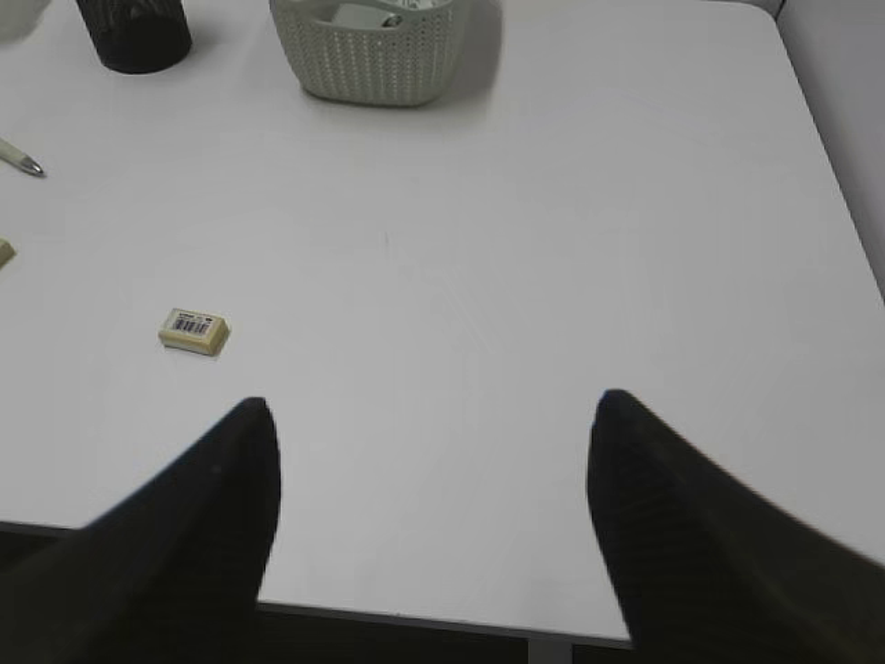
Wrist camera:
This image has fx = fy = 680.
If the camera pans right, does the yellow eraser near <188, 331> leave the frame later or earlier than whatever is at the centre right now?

earlier

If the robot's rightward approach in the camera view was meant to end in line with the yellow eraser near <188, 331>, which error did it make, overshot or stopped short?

overshot

